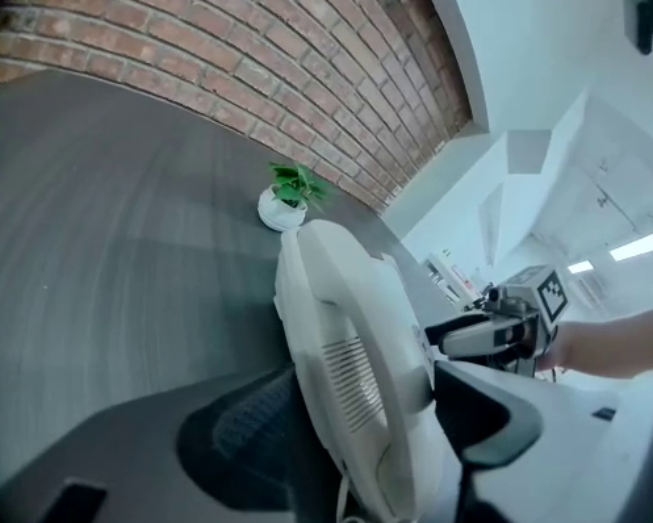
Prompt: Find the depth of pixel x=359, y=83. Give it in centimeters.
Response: approx. 48.4 centimeters

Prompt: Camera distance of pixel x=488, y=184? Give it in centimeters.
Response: approx. 84.5 centimeters

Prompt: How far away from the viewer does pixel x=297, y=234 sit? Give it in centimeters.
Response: approx. 11.7 centimeters

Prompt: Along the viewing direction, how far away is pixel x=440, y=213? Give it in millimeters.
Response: approx. 870 millimeters

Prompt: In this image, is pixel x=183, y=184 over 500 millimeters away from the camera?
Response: no

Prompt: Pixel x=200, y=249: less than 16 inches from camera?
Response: yes

